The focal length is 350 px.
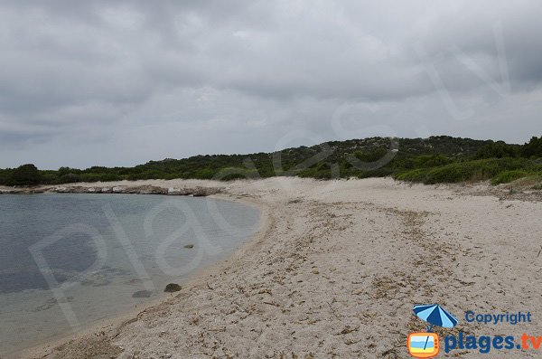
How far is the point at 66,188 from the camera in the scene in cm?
5675

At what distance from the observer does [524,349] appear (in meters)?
4.95

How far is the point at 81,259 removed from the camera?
14.7 meters

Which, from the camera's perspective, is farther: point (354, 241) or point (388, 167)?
point (388, 167)

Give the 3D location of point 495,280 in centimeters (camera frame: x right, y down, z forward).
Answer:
(469, 211, 734)

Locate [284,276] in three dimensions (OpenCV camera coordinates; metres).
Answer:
(0.34, 2.48, 9.00)

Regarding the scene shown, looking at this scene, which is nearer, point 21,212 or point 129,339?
point 129,339

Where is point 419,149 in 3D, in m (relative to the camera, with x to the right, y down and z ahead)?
(30.30, -6.08, 71.62)

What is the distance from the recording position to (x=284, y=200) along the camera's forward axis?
105 ft

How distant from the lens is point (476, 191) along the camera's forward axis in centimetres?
2064

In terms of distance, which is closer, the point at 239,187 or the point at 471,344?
the point at 471,344

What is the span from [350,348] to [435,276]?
3.60 meters

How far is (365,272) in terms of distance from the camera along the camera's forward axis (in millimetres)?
8453

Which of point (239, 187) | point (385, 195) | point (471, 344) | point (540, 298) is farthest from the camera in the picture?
point (239, 187)

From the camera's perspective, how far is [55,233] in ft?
69.9

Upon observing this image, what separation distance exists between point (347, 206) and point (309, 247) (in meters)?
10.2

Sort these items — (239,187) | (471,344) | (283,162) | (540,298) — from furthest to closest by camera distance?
(283,162), (239,187), (540,298), (471,344)

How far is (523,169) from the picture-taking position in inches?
906

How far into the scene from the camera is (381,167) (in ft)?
117

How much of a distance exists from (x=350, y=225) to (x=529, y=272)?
7267 millimetres

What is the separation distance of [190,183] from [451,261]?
157ft

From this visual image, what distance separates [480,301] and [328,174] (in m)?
32.2

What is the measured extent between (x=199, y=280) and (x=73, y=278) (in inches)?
182
